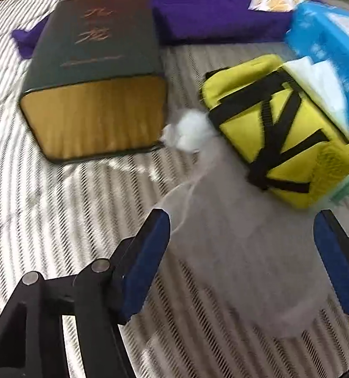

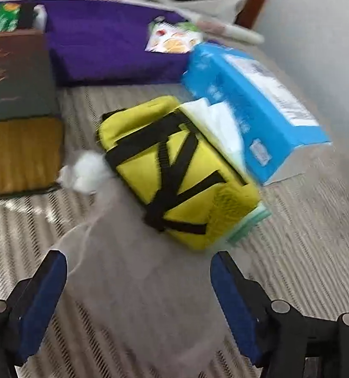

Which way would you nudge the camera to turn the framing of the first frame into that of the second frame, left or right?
right
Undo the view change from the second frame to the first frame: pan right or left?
right
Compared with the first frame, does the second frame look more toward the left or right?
right
